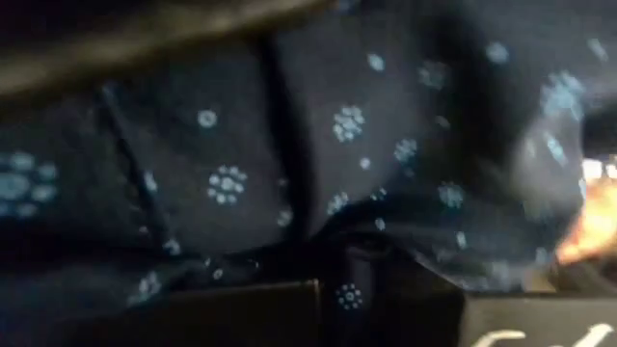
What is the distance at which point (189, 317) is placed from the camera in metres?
0.04

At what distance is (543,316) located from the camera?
0.119 ft

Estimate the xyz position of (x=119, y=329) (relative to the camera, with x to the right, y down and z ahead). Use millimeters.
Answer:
(-22, 18, 36)

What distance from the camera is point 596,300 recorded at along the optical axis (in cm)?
3.6

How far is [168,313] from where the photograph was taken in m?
0.04

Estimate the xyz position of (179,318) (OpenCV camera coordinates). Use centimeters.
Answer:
(-1.5, 1.6, 3.6)

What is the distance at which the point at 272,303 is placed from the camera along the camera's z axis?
35mm

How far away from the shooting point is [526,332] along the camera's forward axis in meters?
0.04

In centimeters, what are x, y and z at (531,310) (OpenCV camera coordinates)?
(2.6, 1.6, 3.6)

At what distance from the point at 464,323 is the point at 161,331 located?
0.04 m

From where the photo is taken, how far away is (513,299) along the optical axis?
0.117 feet

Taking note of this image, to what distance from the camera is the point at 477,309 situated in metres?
0.04

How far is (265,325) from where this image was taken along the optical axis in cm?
3.8

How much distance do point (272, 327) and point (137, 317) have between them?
0.02 m

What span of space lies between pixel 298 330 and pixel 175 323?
1.4cm
